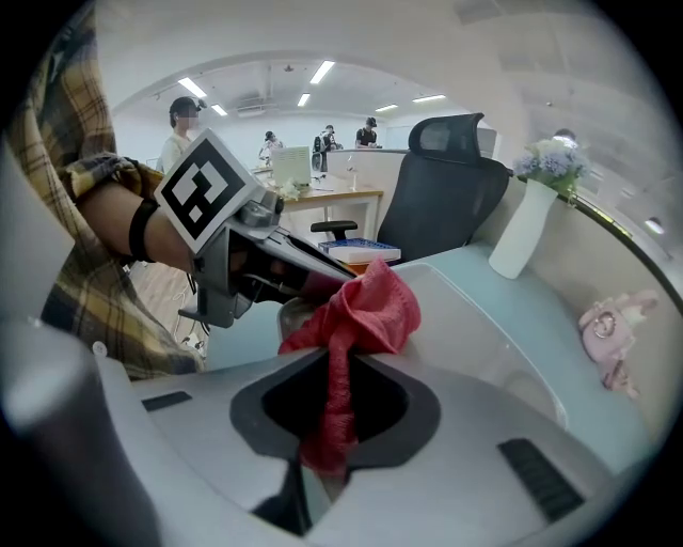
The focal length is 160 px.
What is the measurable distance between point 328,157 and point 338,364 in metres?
2.018

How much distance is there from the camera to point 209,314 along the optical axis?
0.126 metres

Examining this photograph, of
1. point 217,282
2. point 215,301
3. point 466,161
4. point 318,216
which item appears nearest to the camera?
point 217,282

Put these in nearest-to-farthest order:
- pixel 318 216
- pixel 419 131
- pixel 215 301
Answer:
1. pixel 215 301
2. pixel 419 131
3. pixel 318 216

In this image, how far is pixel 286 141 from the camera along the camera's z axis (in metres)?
3.713

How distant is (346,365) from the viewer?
95 mm

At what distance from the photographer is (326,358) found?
0.094 m

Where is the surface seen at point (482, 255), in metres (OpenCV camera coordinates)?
(0.400, -0.036, 0.371)

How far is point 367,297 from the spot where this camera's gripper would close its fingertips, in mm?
42

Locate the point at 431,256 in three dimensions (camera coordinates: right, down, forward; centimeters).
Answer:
(22.0, -2.9, 36.6)

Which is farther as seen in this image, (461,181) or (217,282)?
(461,181)

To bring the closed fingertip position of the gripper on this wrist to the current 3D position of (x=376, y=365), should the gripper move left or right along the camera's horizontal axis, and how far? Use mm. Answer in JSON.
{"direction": "right", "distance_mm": 25}

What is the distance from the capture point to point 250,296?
14.4 cm

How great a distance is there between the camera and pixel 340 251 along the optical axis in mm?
696

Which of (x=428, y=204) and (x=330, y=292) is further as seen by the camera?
(x=428, y=204)

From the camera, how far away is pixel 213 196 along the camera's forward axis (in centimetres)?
8.2

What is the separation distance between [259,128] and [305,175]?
437.8 cm

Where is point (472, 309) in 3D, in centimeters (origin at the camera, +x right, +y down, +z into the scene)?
(14.2, 4.4, 14.5)

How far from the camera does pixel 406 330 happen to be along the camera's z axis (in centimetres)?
11.4

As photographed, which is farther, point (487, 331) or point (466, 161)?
point (466, 161)

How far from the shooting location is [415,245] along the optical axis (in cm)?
58.5

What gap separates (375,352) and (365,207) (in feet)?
3.603

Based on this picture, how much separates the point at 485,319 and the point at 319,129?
5553mm

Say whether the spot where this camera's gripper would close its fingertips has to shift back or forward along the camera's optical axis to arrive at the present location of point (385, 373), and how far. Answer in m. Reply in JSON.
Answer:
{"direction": "back", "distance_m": 0.037}

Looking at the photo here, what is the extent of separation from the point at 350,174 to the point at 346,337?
1050 millimetres

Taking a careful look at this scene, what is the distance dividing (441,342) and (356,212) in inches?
49.14

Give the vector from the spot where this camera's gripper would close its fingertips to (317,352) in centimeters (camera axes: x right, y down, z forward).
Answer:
(-0.9, 0.0, -1.1)
